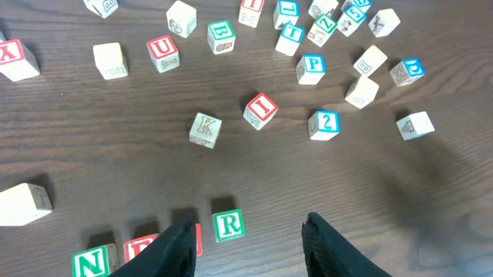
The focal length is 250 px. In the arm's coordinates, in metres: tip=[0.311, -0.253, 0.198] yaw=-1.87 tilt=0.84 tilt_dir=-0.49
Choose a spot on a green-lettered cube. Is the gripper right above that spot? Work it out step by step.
Green-lettered cube: at (228, 219)
Spot straight below the gripper: (209, 231)
Gap right in the image ≈ 0.016 m
Gap up in the image ≈ 0.011 m
Image right, in the arm's axes = (cos(yaw), sin(yaw)) = (cos(-1.87), sin(-1.87)) = (-0.295, -0.956)
Image up, in the arm's axes = (-sin(yaw), cos(yaw)) = (0.956, -0.295)
Move = gap right × image right + gap up × image up = 0.016 × (-0.295, -0.956) + 0.011 × (0.956, -0.295) = (0.006, -0.019) m
Target = tip + move = (0.311, -0.253) + (0.006, -0.019) = (0.317, -0.272) m
Length of the move = √(0.006² + (-0.019)²) = 0.01992 m
Lined up (within 0.02 m)? 0.01992 < 0.02, so yes
